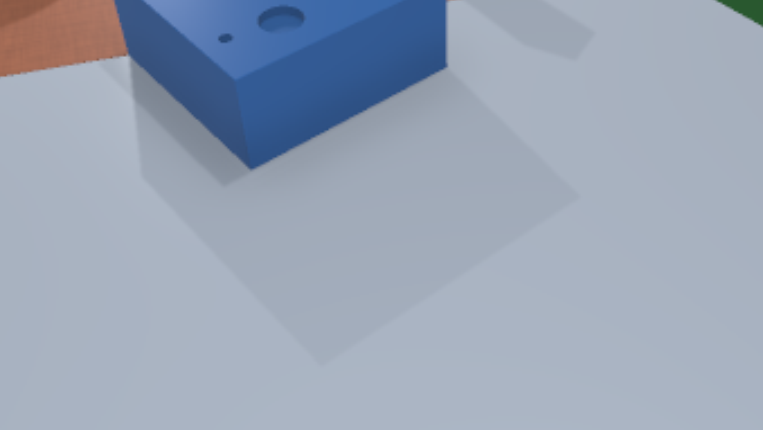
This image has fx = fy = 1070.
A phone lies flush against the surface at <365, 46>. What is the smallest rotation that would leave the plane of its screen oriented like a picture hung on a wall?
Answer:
0°
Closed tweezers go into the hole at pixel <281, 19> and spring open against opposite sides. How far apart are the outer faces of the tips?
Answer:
3 cm
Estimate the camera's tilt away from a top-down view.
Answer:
45°
